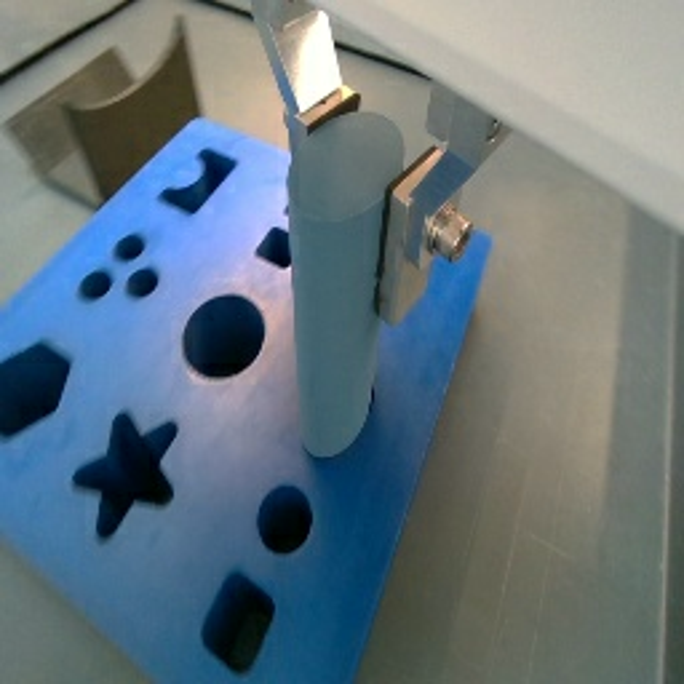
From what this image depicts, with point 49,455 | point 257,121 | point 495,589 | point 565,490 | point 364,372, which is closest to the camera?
point 364,372

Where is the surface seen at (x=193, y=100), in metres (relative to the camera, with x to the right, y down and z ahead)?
(-0.127, -0.167, 0.377)

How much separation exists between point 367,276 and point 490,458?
0.501 ft

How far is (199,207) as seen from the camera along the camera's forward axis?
0.944 feet

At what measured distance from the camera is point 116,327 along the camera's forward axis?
21.9 centimetres

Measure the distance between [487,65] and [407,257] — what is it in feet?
0.173

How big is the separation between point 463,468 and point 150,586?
16.2 cm

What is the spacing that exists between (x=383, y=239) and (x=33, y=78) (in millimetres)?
502

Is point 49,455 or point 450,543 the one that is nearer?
point 49,455

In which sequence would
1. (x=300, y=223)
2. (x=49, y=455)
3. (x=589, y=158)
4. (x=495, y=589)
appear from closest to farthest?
(x=589, y=158) < (x=300, y=223) < (x=49, y=455) < (x=495, y=589)

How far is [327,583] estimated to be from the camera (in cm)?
16.0

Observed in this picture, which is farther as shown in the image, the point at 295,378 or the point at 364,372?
the point at 295,378

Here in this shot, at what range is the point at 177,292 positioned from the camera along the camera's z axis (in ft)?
0.757

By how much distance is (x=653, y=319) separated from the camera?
28.6 cm

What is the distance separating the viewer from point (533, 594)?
204mm

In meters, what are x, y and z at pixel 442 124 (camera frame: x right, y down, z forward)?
(0.027, -0.041, 0.103)

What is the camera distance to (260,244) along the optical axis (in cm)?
25.0

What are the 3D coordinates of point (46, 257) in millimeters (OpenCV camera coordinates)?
(-218, -50, 314)

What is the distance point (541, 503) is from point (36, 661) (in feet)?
0.836

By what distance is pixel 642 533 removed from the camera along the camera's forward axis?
21.7 cm

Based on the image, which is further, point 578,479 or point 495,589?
point 578,479

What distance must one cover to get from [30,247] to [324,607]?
1.024 feet

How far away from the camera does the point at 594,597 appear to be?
203mm
